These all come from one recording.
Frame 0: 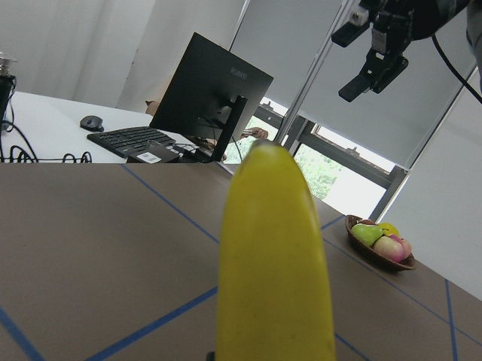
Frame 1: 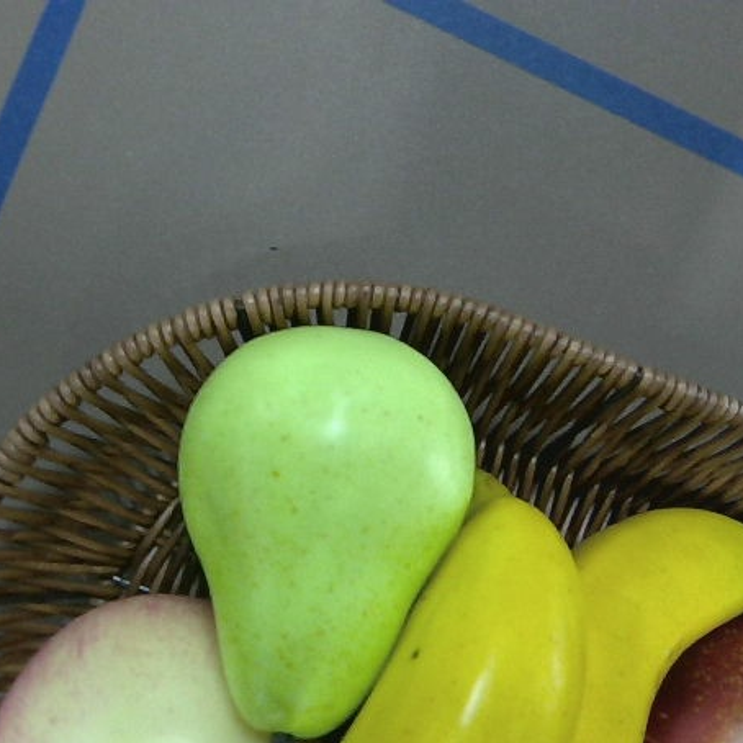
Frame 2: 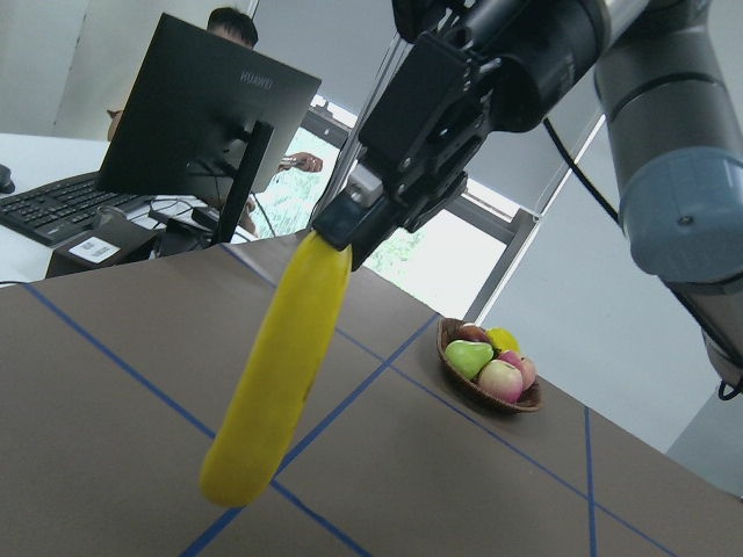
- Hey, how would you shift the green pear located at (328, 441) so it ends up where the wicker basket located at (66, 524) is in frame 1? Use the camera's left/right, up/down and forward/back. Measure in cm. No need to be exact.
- left: 7cm, then down: 3cm, then forward: 5cm
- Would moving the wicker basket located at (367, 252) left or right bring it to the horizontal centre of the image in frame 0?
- left
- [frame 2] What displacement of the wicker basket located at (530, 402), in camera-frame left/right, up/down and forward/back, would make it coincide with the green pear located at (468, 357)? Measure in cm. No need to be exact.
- left: 11cm, then up: 8cm, then back: 1cm
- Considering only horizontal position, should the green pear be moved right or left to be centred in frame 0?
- left
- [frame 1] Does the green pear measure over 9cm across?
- no
